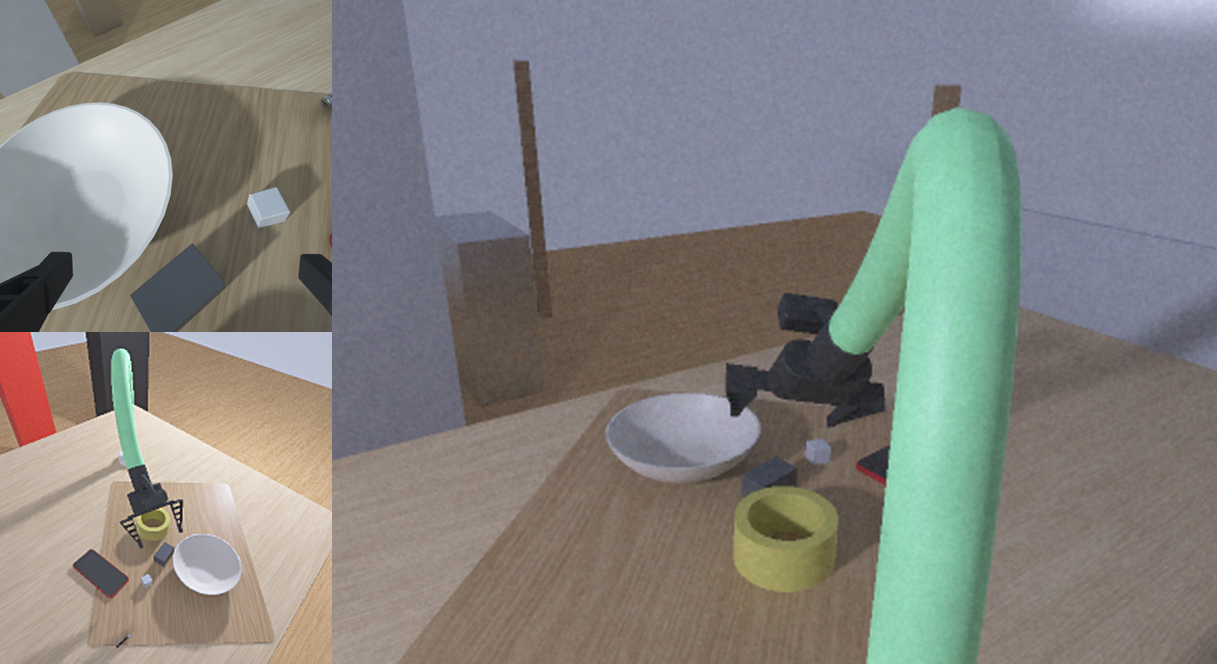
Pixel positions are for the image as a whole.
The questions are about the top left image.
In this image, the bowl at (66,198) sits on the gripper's left.
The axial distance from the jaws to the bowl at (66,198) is 14.1 cm.
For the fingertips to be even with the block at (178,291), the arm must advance 4.9 cm.
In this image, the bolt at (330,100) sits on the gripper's right.
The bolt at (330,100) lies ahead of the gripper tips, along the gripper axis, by 15.1 cm.
